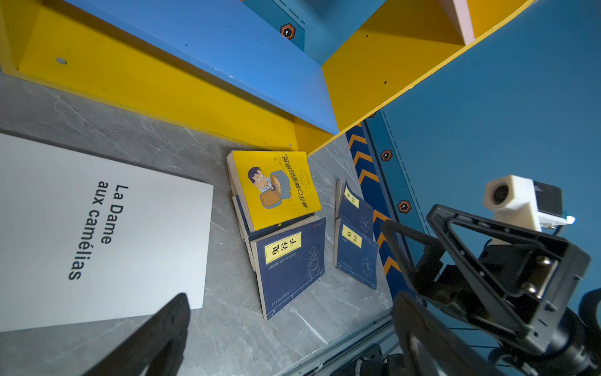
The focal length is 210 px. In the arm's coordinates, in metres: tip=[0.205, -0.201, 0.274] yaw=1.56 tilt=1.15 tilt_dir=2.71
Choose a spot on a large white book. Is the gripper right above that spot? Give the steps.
Large white book: at (105, 225)
Where the gripper would land: (146, 312)
Error right in the image ≈ -0.073 m
Error up in the image ≈ 0.084 m
Image right, in the arm's axes = (cos(yaw), sin(yaw)) = (cos(1.56), sin(1.56)) = (0.011, 1.000)
Image up, in the arm's axes = (-sin(yaw), cos(yaw)) = (-1.000, 0.011)
Move = error right * image right + error up * image up = -0.073 * (0.011, 1.000) + 0.084 * (-1.000, 0.011) = (-0.085, -0.072) m
New position = tip + move = (0.205, -0.201) + (-0.085, -0.072) = (0.120, -0.273) m
Length of the move = sqrt((-0.085)^2 + (-0.072)^2) = 0.111 m
Lined up (within 0.02 m)? 0.111 >= 0.02, so no
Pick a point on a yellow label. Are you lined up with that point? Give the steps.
Yellow label: at (285, 246)
Where the gripper would land: (146, 312)
Error right in the image ≈ 0.191 m
Error up in the image ≈ 0.103 m
Image right, in the arm's axes = (cos(yaw), sin(yaw)) = (cos(1.56), sin(1.56)) = (0.011, 1.000)
Image up, in the arm's axes = (-sin(yaw), cos(yaw)) = (-1.000, 0.011)
Move = error right * image right + error up * image up = 0.191 * (0.011, 1.000) + 0.103 * (-1.000, 0.011) = (-0.101, 0.192) m
New position = tip + move = (0.205, -0.201) + (-0.101, 0.192) = (0.104, -0.009) m
Length of the move = sqrt((-0.101)^2 + 0.192^2) = 0.217 m
Lined up (within 0.02 m)? 0.217 >= 0.02, so no
